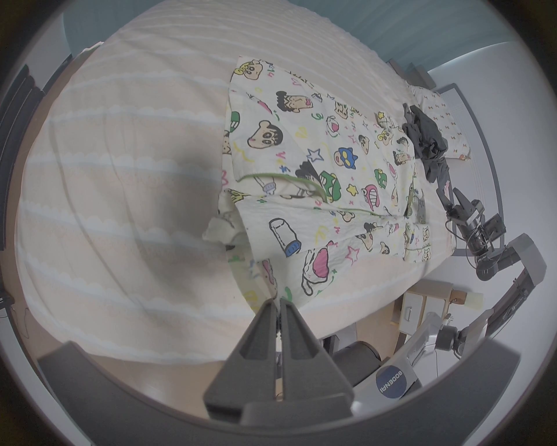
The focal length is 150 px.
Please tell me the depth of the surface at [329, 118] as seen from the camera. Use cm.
24.0 centimeters
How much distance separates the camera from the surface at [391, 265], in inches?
11.2 inches
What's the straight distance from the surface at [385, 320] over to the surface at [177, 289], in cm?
156.8 centimeters
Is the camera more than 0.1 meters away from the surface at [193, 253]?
yes
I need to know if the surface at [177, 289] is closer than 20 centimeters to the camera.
yes
